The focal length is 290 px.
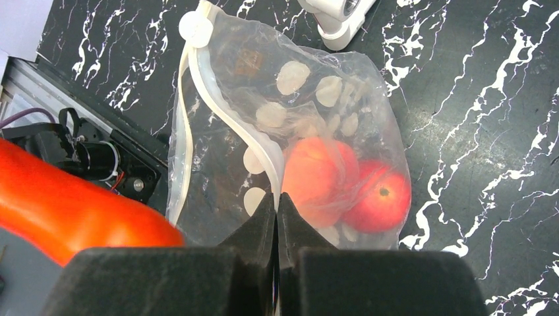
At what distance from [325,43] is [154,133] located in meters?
0.30

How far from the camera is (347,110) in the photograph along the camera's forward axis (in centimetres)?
35.0

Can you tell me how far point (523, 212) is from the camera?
294 mm

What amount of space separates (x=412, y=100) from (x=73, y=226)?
33.2cm

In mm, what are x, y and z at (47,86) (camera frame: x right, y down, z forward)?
(-445, -142, 539)

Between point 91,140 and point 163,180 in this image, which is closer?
point 163,180

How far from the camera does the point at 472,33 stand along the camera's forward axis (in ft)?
1.00

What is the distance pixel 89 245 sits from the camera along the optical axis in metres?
0.12

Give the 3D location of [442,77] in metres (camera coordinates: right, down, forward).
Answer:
(0.182, -0.094, 0.317)

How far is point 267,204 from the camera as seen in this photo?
12.5 centimetres

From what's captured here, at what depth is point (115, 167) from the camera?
447 mm

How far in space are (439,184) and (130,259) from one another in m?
0.35

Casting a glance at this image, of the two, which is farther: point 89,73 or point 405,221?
point 89,73

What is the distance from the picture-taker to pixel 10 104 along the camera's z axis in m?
0.58

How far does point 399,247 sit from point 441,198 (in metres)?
0.07

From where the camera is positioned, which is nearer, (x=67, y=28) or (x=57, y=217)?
(x=57, y=217)

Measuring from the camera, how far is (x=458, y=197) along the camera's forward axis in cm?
31.4

